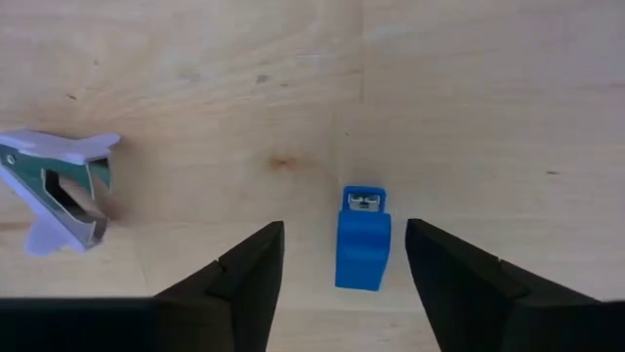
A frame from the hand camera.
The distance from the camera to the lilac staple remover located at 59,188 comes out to 5 inches.
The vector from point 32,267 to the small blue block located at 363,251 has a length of 7 inches.
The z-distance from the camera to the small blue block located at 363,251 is 4 inches.
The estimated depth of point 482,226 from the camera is 5 inches.
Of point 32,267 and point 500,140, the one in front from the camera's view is point 500,140.
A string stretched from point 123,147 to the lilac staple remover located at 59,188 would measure 1 inch.
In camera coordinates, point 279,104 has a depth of 5 inches.
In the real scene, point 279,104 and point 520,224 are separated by 4 inches, point to point.
